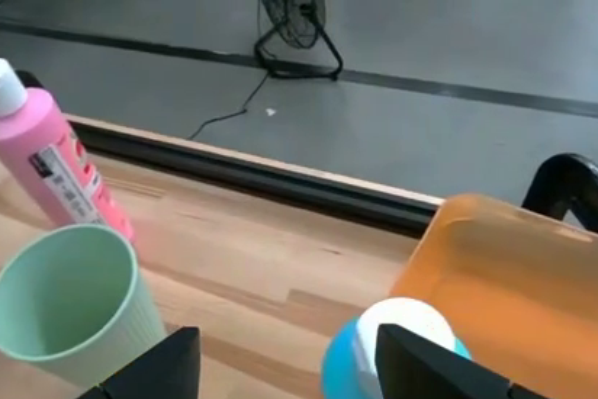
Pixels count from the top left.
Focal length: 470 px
Query: Looking at the image, is the tray at (562, 312) situated on the gripper's left or right? Tell me briefly.
Result: Looks like right.
Query: If I wanted my jaws lined up with the cup at (68, 308), how far would I slide sideways? Tell me briefly.
Result: Should be 12.4cm to the left.
